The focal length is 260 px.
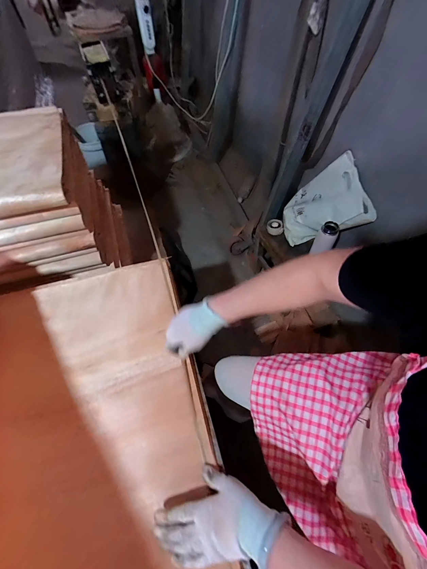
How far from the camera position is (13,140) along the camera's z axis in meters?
0.738

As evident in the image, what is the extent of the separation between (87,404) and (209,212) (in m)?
1.246

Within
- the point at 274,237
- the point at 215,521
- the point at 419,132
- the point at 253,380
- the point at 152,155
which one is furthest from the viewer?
the point at 152,155

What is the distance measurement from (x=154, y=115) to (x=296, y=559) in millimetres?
2007

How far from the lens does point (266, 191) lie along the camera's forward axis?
136.5 centimetres

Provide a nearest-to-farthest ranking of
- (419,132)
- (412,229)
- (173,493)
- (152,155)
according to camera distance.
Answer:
(173,493) → (419,132) → (412,229) → (152,155)

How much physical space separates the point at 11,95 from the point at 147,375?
2159mm

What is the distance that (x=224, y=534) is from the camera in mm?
376

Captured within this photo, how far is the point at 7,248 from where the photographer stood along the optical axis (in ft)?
2.326

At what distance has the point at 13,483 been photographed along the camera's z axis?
0.425 metres

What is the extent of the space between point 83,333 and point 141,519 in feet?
1.213

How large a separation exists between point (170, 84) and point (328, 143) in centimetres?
180.2

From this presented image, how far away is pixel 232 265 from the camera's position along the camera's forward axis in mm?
1336

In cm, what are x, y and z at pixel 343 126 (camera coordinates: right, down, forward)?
(45.3, -55.1, 89.3)

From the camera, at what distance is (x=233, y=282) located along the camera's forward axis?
1.333m

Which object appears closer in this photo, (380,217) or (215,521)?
(215,521)

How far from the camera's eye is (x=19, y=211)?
662 millimetres

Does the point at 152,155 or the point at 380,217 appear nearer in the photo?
the point at 380,217

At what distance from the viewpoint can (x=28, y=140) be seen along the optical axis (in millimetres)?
740

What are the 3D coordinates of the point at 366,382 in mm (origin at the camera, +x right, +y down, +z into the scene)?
(290, 185, 484)

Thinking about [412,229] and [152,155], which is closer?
[412,229]

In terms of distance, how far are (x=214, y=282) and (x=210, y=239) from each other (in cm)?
30.4

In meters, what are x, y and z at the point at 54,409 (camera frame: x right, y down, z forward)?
(-0.318, 0.250, 0.513)
